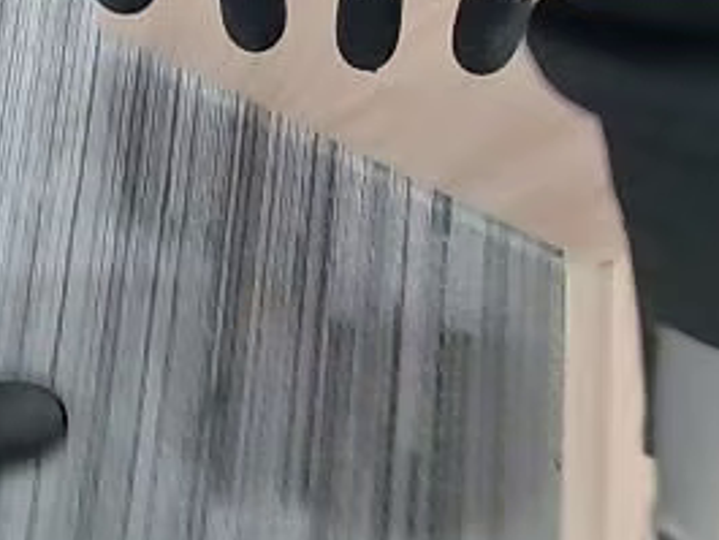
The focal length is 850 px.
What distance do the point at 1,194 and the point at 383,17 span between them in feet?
1.52

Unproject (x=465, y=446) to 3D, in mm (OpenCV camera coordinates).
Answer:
(81, 136, 661)

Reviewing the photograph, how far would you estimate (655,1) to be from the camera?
64 mm

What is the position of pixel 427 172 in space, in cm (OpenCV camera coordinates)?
(4.8, -7.1, 61.1)

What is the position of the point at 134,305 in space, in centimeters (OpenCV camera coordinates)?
(-15.9, 2.4, 58.3)

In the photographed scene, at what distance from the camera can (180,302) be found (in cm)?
59.5

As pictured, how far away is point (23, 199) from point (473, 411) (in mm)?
371

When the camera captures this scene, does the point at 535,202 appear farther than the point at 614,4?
Yes

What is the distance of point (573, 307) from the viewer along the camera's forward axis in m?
0.69

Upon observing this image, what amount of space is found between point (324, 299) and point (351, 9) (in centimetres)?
47.2

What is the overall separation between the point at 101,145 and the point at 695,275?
22.29 inches

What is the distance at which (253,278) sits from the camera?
0.62 m

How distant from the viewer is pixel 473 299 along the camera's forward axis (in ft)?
2.22

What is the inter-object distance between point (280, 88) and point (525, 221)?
20.9 centimetres

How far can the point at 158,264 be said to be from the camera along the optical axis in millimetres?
593

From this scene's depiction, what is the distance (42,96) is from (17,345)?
0.576ft

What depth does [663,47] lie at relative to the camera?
64 mm

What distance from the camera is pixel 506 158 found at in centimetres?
54.4

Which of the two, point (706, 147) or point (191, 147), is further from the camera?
point (191, 147)

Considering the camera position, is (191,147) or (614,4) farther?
(191,147)

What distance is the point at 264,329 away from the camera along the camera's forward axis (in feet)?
2.02
